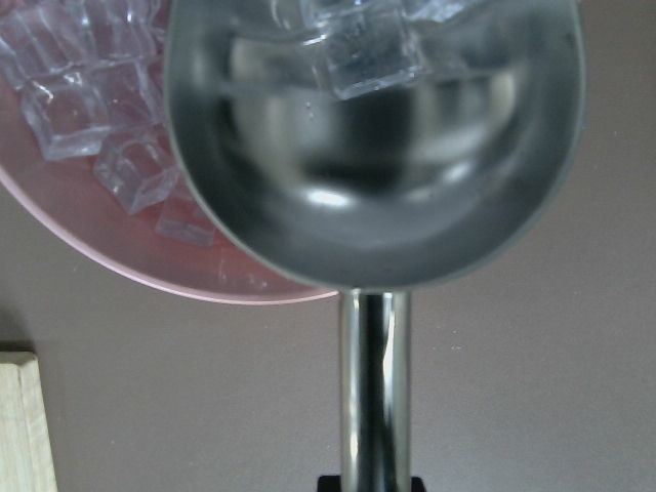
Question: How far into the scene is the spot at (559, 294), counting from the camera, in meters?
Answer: 0.26

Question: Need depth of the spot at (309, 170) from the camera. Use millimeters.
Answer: 126

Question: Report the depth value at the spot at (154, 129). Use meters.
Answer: 0.18

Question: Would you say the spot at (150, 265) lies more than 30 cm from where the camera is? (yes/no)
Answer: No

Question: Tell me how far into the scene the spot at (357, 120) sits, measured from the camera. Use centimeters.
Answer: 13

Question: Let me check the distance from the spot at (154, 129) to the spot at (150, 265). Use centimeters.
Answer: 6

